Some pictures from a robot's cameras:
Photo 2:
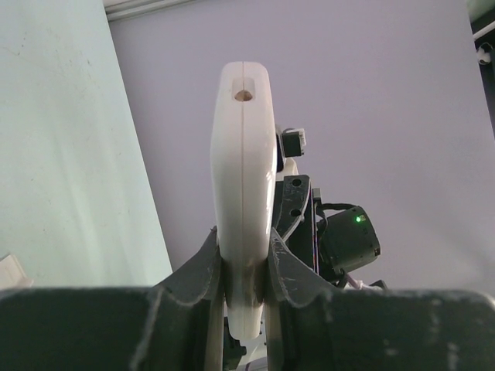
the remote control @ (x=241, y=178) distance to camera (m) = 0.080
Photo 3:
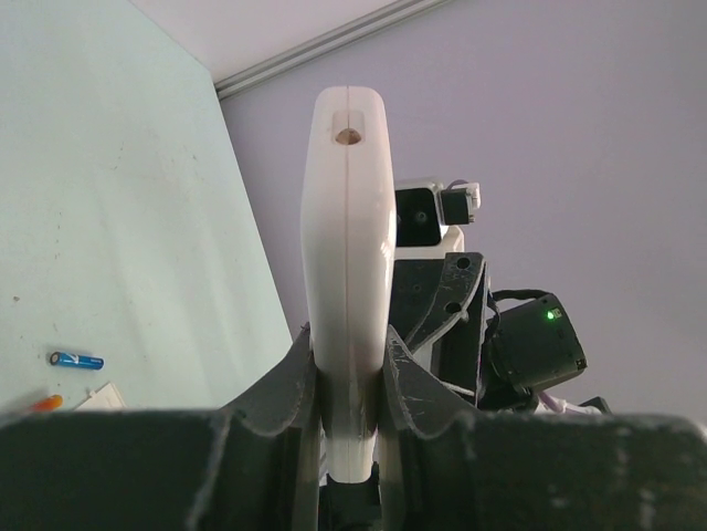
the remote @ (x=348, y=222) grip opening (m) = 0.017
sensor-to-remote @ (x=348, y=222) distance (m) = 0.078
